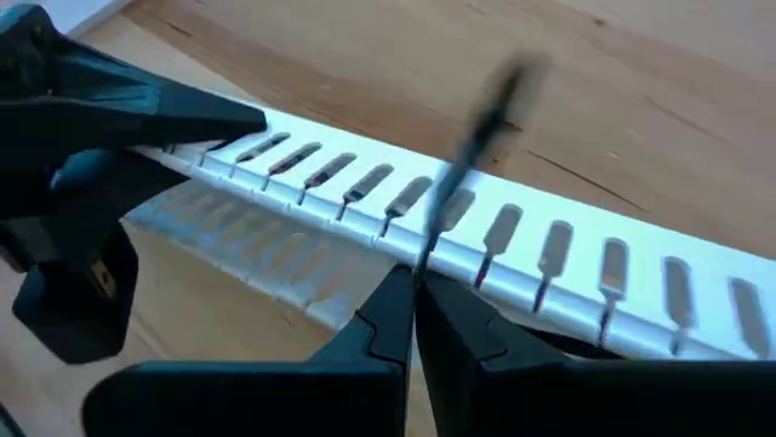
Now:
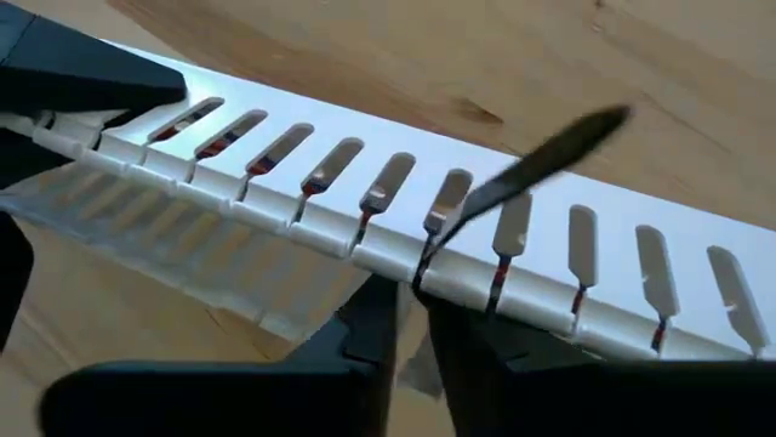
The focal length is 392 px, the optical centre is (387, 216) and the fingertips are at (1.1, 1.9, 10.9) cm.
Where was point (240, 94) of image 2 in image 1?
[304, 130]
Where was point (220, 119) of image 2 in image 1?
[288, 148]
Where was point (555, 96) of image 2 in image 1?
[568, 105]
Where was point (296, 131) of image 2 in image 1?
[343, 158]
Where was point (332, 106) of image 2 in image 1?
[371, 140]
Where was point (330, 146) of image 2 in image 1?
[368, 169]
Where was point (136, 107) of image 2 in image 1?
[231, 138]
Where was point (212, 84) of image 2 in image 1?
[285, 121]
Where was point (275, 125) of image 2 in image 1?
[327, 153]
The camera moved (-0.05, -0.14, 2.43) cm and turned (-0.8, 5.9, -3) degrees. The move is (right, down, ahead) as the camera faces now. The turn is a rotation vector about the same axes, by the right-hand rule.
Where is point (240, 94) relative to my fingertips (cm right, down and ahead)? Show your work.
Same point in image 1: (304, 130)
Lens distortion: small
With the camera's turn undone = (304, 130) rotated by (0.8, -5.9, 3) degrees = (265, 116)
Shift in x = 265 − 240 = 25 px
Pixels from centre = 265 − 387 = -122 px
Depth = (focal length × move right − pixels from centre × move ahead) / shift = (392 × (-0.05) − (-122) × 2.43) / 25 = (-19.6 − (-296.46)) / 25 = 276.86 / 25 = 11.1 cm
Right of the camera = (x − centre x) × depth / focal length = (240 − 387) × 11.1 / 392 = -4.2 cm
Down from the camera = (y − centre y) × depth / focal length = (94 − 216) × 11.1 / 392 = -3.5 cm
From the fingertips = (right, down, depth) − fingertips = (-4.2, -3.5, 11.1) − (1.1, 1.9, 10.9) = (-5.3, -5.4, 0.2) cm
Would the fingertips close on that exact spot? no
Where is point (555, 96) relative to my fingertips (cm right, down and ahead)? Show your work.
Same point in image 1: (568, 105)
Lens distortion: small
With the camera's turn undone = (568, 105) rotated by (0.8, -5.9, 3) degrees = (527, 112)
Shift in x = 527 − 555 = -28 px
Pixels from centre = 527 − 387 = 140 px
Depth = (focal length × move right − pixels from centre × move ahead) / shift = (392 × (-0.05) − 140 × 2.43) / (-28) = (-19.6 − 340.2) / (-28) = -359.8 / (-28) = 12.8 cm
Right of the camera = (x − centre x) × depth / focal length = (555 − 387) × 12.8 / 392 = 5.5 cm
Down from the camera = (y − centre y) × depth / focal length = (96 − 216) × 12.8 / 392 = -3.9 cm
From the fingertips = (right, down, depth) − fingertips = (5.5, -3.9, 12.8) − (1.1, 1.9, 10.9) = (4.4, -5.8, 1.9) cm
Would the fingertips close on that exact spot? no
